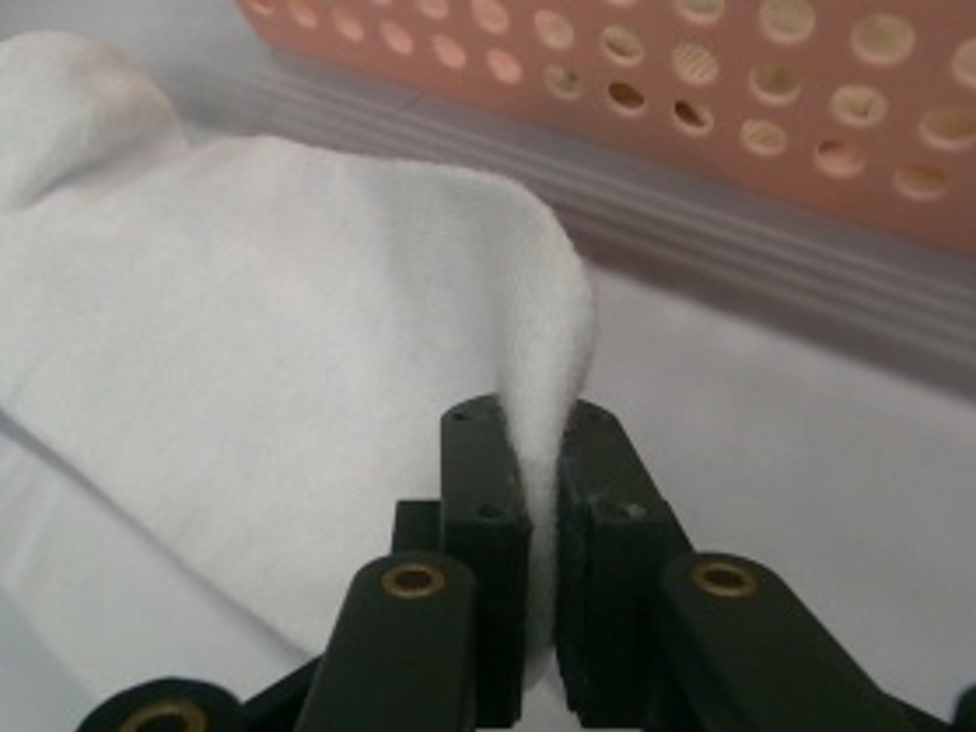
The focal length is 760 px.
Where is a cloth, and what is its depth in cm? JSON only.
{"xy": [208, 320], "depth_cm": 16.2}
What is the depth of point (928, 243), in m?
0.16
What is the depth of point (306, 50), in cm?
21.1
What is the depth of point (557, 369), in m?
0.10
